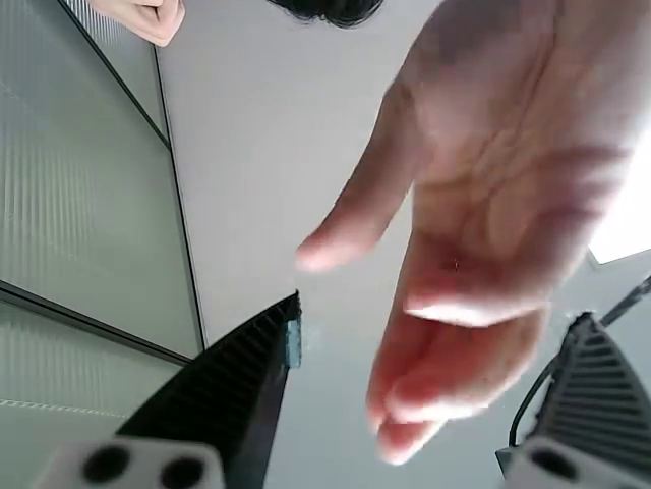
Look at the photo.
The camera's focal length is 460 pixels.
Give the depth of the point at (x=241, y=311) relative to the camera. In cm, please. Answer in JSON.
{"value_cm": 242.3}

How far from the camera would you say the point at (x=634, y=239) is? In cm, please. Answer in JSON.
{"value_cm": 223.1}

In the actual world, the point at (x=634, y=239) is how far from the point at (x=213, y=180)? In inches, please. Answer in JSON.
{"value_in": 84.6}

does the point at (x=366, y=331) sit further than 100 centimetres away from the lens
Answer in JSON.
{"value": true}

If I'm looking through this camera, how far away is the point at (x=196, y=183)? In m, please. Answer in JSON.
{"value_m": 2.521}

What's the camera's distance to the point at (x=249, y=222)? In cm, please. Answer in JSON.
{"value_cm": 244.6}

